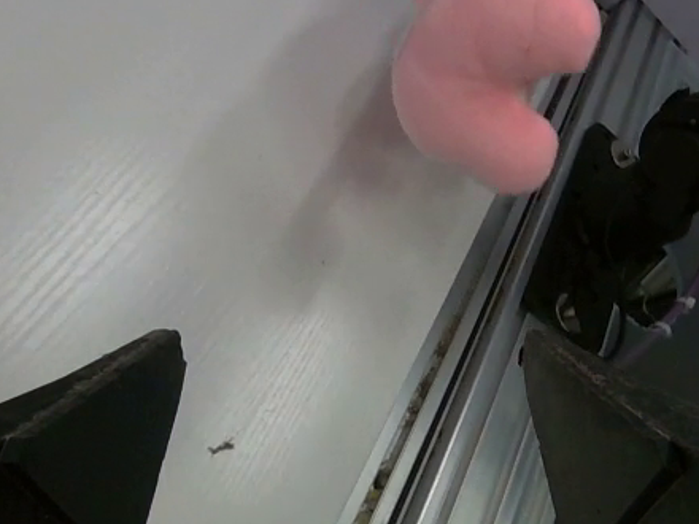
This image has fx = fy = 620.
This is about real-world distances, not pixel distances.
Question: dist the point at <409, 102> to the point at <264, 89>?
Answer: 13.6 cm

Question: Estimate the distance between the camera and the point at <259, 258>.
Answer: 33.6 cm

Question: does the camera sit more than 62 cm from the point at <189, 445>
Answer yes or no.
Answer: No

